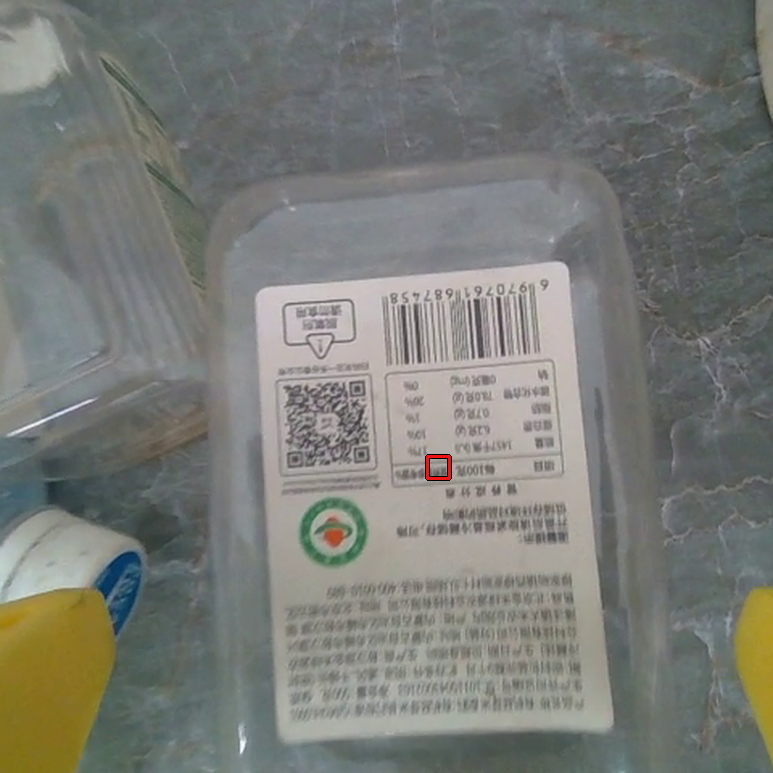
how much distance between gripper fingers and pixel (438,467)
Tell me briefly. 31 millimeters, roughly.
